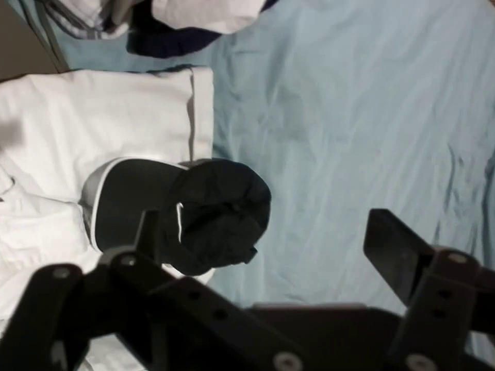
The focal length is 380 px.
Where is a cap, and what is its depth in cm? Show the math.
Pixel: (225, 206)
Endpoints: (174, 267), (176, 164)
Size in the image = √((176 - 174)² + (267 - 164)²) = 103 px
Real size ≈ 12.4 cm
Depth = focal length · real size / size in the image = 380 · 12.4 / 103 = 45.7 cm
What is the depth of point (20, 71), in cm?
33.3
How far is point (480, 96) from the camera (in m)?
1.00
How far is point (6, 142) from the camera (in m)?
0.33
